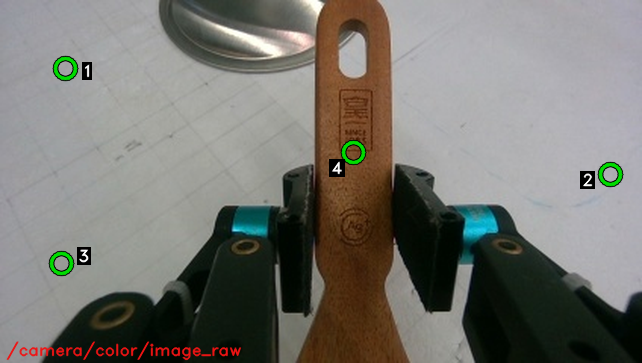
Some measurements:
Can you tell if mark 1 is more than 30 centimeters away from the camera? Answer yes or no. no
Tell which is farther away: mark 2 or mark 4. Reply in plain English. For mark 2 versus mark 4, the deeper object is mark 2.
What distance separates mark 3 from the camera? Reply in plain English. The distance between the camera and mark 3 comes out to 15 centimeters.
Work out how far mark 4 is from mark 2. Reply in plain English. In the real scene, mark 4 and mark 2 are separated by 17 centimeters, point to point.
